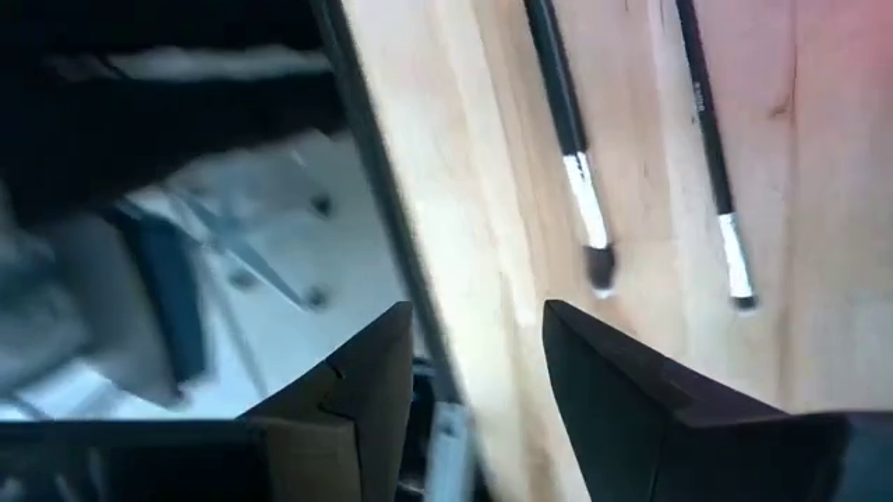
my fingertips and the dark-handled brush seen at [600, 271]: how far apart? Round it. Write numbers in words.
Answer: five inches
